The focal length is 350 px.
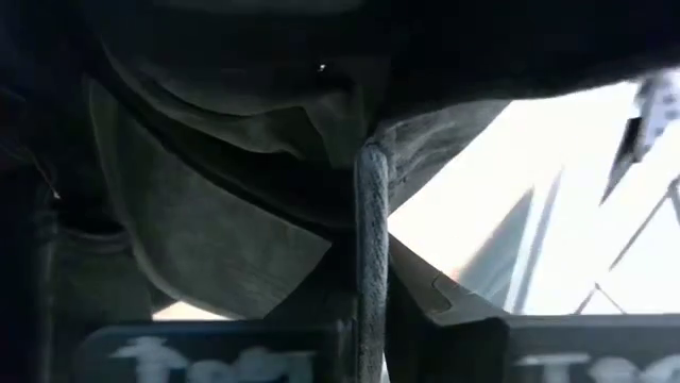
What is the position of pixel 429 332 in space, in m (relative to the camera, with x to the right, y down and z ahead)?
(0.015, 0.023, 0.057)

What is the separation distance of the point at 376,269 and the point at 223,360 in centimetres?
4.8

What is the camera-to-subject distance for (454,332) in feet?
0.158

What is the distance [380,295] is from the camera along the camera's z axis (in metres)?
0.080

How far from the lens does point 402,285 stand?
7.2 cm

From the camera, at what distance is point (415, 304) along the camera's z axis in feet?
0.209

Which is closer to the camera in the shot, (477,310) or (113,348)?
(113,348)

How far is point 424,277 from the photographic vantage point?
73 mm

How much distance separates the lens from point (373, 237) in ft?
0.254

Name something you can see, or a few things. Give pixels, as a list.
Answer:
- black hat (370, 213)

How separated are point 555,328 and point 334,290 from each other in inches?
1.61

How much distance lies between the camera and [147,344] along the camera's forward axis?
0.113ft

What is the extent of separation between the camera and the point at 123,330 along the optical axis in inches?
1.37

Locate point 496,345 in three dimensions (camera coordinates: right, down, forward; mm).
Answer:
(17, 16, 37)

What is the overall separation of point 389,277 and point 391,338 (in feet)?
0.053
